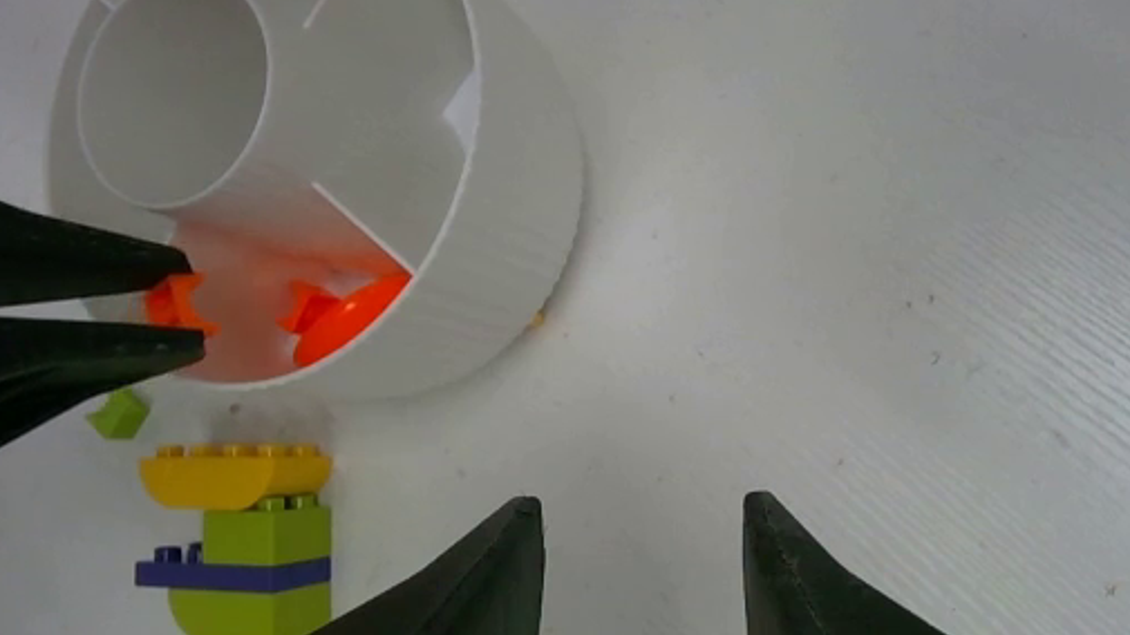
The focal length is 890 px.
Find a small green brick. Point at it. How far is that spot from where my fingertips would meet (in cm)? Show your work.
Where the fingertips would meet: at (642, 514), depth ≈ 14.9 cm
Small green brick: at (289, 528), depth ≈ 31.8 cm
Forward = object depth − fingertip depth = 31.8 − 14.9 = 16.9 cm
Right of the fingertips ≈ -13.3 cm
Down from the fingertips ≈ 2.7 cm
Straight-line distance = √(forward² + right² + down²) = √(16.9² + (-13.3)² + 2.7²) = 21.7 cm
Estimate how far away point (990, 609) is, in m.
0.269
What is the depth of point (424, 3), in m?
0.258
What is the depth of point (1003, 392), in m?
0.271
